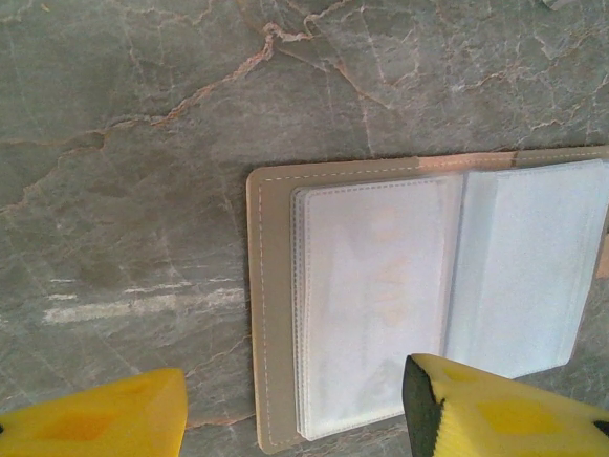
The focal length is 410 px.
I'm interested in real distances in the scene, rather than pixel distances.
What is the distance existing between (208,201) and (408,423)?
0.079 m

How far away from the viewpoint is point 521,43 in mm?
145

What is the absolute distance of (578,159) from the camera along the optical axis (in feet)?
0.544

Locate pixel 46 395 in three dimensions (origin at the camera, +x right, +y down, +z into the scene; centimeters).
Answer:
(-8.0, 5.2, 12.4)

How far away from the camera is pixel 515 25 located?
142 mm

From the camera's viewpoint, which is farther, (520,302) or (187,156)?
(520,302)

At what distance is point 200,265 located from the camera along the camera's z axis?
12.8cm

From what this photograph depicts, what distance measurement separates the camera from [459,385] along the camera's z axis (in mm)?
76

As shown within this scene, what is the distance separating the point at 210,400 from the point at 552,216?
0.474 ft

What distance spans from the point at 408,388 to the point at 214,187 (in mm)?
75

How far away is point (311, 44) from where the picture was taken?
0.120 meters

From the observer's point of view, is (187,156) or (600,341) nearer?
(187,156)

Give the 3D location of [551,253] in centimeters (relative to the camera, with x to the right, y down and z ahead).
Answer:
(9.8, 1.0, 16.6)

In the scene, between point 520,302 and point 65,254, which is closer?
point 65,254

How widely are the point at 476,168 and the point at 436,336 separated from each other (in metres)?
0.065

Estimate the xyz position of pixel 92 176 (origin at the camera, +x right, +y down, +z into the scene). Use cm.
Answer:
(-5.8, -1.4, 11.0)

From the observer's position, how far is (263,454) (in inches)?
6.36

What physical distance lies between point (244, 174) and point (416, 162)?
58mm

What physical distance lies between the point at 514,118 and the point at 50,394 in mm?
183

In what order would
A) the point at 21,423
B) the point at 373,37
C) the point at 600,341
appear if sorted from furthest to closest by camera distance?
the point at 600,341, the point at 373,37, the point at 21,423

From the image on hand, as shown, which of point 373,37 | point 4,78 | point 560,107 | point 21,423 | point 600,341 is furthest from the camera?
point 600,341

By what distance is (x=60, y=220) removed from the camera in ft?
0.361

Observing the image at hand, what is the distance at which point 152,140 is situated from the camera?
112 millimetres
